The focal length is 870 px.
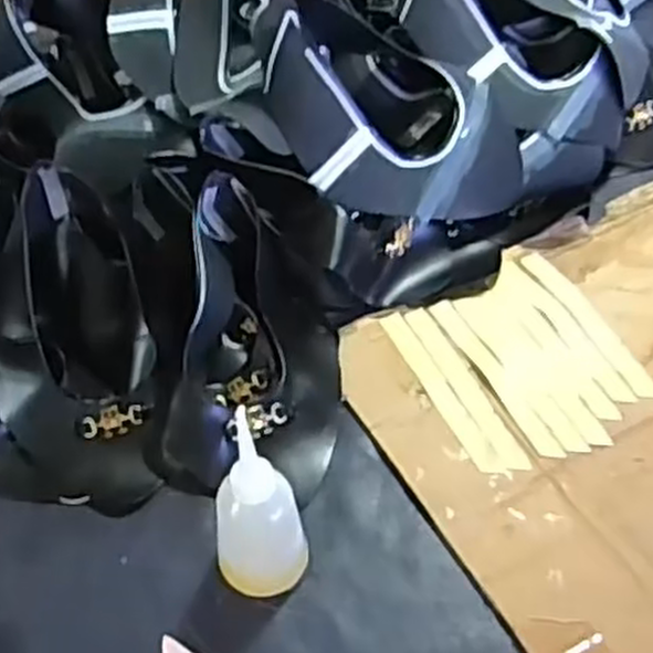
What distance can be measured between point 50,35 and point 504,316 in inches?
23.54

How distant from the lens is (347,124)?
31.25 inches

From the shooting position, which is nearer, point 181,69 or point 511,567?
point 511,567

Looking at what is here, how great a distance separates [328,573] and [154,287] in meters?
0.318

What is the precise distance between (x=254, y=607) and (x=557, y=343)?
1.154 ft

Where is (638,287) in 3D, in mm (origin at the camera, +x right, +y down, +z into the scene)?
(281, -34, 818)

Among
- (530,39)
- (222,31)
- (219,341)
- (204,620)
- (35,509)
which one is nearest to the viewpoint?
(204,620)

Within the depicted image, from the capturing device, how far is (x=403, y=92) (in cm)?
89.1

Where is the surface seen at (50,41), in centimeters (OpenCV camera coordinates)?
(-31.5, -32.3, 97.7)

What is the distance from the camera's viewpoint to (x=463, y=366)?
30.12 inches

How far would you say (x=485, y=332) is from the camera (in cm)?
79.1

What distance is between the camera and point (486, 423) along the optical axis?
2.371ft

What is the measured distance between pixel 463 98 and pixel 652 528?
0.422 metres

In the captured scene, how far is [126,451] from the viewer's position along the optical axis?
27.82 inches

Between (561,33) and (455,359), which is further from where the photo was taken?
(561,33)

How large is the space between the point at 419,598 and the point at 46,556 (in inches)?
11.48

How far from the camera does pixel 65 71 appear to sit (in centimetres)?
99.7

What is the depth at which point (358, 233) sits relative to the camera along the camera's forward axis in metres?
0.791

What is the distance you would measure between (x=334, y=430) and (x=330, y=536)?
96 millimetres

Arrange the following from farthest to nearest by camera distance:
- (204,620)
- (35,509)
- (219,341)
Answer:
(219,341) > (35,509) > (204,620)

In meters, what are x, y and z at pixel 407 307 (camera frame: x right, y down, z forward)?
(0.073, -0.016, 0.812)

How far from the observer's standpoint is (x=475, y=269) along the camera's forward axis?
0.842 meters

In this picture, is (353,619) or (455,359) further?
(455,359)
